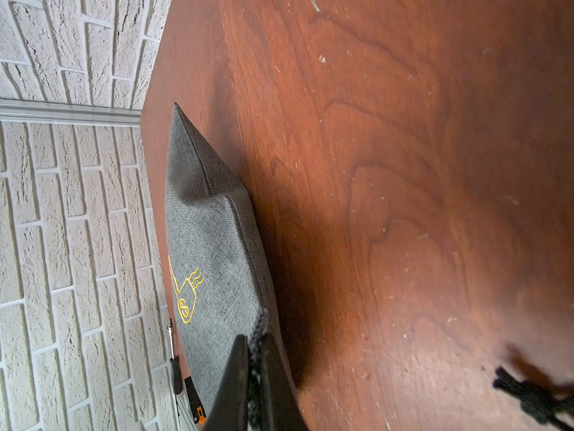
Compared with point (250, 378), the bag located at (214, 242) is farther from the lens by 11.1 centimeters.
